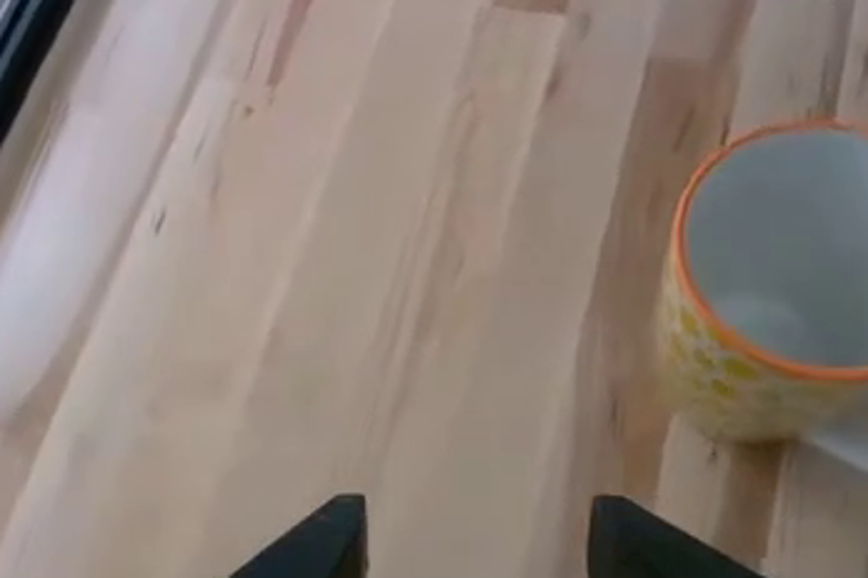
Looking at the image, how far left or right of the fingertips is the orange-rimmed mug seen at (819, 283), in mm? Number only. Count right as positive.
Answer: +141
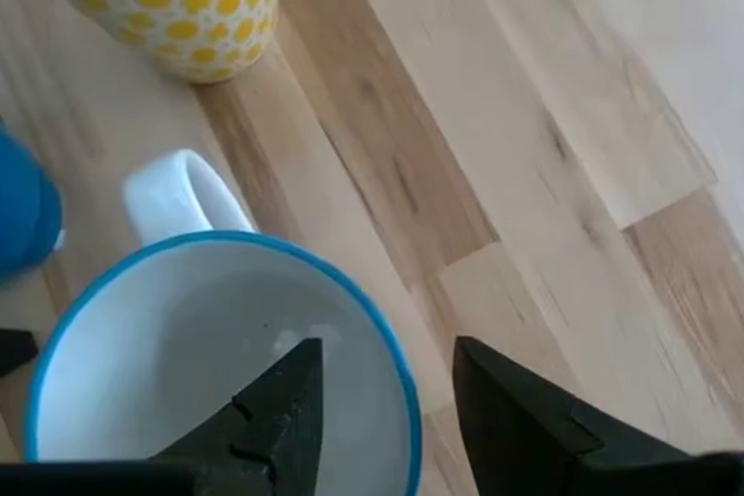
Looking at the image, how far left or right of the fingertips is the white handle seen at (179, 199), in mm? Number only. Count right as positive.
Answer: -49
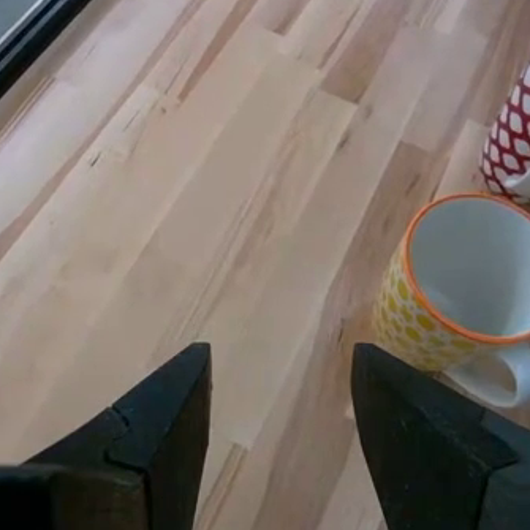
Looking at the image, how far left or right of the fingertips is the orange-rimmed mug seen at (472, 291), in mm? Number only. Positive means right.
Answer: +140
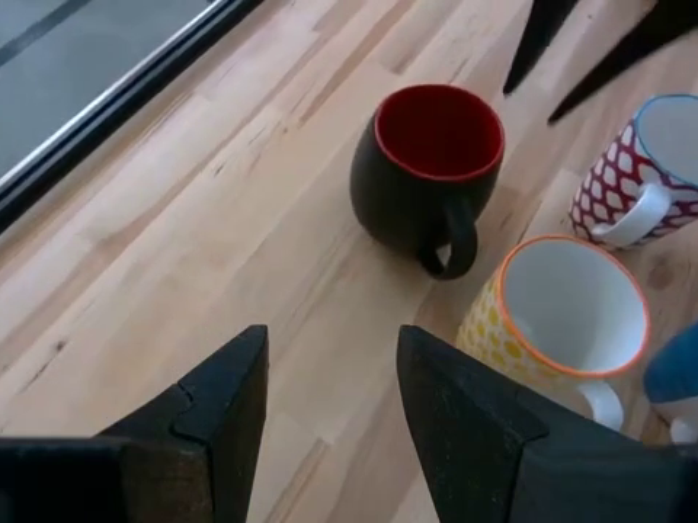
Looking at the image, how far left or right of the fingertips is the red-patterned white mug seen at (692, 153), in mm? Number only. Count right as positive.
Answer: +274
